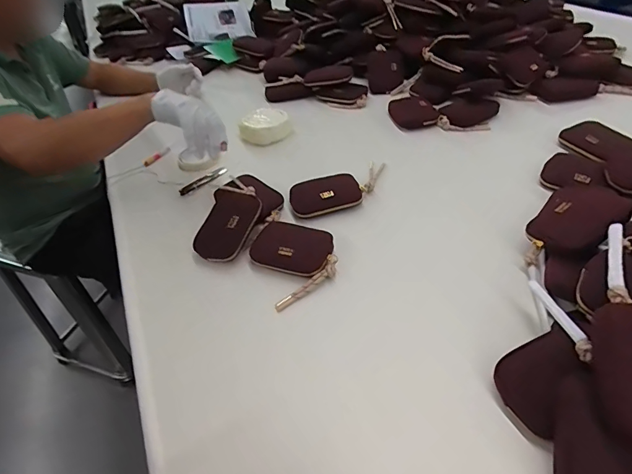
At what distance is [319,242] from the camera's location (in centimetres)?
58.8

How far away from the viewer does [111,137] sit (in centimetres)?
73.3

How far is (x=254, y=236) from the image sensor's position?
62.3 centimetres

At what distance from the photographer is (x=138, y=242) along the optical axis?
63.8 centimetres

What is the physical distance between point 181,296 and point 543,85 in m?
0.861

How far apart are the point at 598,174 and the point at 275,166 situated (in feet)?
1.861

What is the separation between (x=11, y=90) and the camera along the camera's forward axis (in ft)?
2.555

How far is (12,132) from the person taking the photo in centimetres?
63.4

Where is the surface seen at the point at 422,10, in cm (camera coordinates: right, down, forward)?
(26.8, -57.2, 102.2)

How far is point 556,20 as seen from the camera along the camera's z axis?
3.397 ft

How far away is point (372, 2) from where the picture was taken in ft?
3.581

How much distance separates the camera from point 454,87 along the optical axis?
88.4 centimetres

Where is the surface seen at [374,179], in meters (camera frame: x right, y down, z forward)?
(0.103, -0.101, 0.718)

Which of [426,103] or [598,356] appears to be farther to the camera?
[426,103]

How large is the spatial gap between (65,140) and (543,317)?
763 millimetres

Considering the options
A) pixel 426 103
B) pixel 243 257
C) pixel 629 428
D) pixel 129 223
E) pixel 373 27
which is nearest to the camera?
pixel 629 428

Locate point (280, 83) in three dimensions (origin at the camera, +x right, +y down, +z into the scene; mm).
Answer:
(-91, -395, 1046)

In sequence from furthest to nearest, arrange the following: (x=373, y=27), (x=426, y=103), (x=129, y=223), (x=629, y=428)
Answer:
(x=373, y=27) → (x=426, y=103) → (x=129, y=223) → (x=629, y=428)

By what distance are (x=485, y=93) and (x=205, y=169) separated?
2.021 ft

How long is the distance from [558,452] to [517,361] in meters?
0.088

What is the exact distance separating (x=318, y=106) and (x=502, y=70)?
0.408 m

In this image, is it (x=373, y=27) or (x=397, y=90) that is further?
(x=373, y=27)
